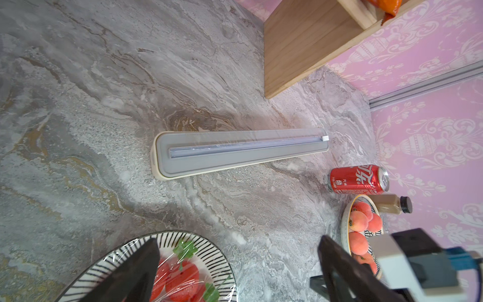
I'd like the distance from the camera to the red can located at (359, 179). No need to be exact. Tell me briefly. Roughly 40 centimetres.
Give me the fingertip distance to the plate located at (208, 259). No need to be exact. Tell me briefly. The fingertips are 17 centimetres from the plate located at (208, 259).
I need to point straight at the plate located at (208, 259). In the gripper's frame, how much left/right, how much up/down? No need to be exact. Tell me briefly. Shift 4 centimetres to the left and 15 centimetres down.
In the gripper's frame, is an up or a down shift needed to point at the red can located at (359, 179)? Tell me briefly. Move down.
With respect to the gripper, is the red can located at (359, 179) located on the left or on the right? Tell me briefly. From what I can see, right.
